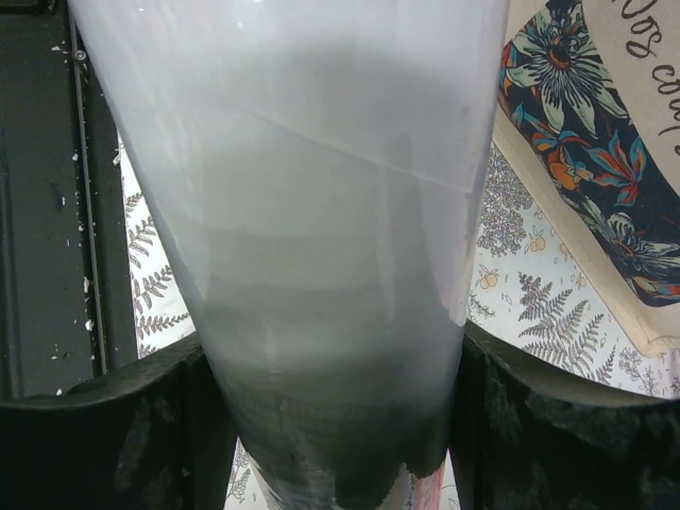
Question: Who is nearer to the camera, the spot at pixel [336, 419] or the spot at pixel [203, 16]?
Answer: The spot at pixel [203, 16] is closest.

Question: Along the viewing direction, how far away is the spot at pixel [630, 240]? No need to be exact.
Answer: Roughly 11 in from the viewpoint.

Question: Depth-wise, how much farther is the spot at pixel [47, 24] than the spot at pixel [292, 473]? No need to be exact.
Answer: Around 8 in, I think.

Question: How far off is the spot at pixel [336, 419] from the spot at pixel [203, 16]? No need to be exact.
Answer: They're about 3 in apart.

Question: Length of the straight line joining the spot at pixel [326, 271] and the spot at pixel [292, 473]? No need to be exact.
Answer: About 2 in.

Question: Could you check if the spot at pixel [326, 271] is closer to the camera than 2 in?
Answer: no

